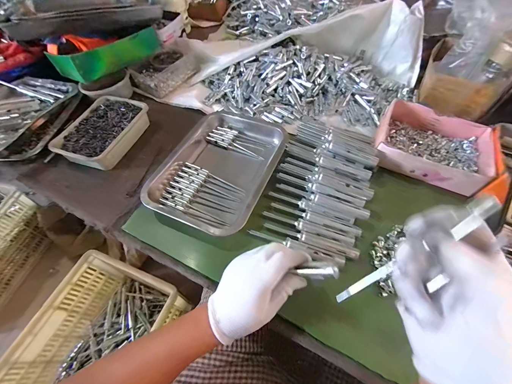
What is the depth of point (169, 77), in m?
0.592
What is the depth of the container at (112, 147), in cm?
51.2
